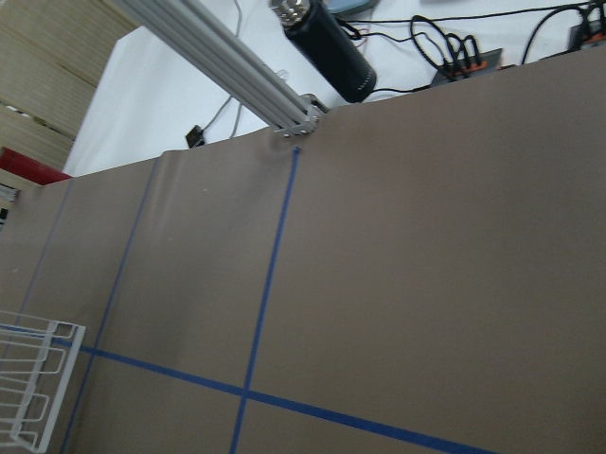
[request] Estimate depth: the point at (356,274).
(A) 48.1 centimetres
(B) 344.7 centimetres
(C) 178.7 centimetres
(D) 92.7 centimetres
[reply] A
[request] The point at (256,134) is how far from the camera?
(A) 131.1 centimetres
(B) 31.9 centimetres
(C) 64.7 centimetres
[reply] C
[request] Distance between the point at (256,134) and the point at (537,329) please
(A) 80.8 centimetres
(B) 44.4 centimetres
(C) 24.5 centimetres
(D) 13.5 centimetres
[reply] B
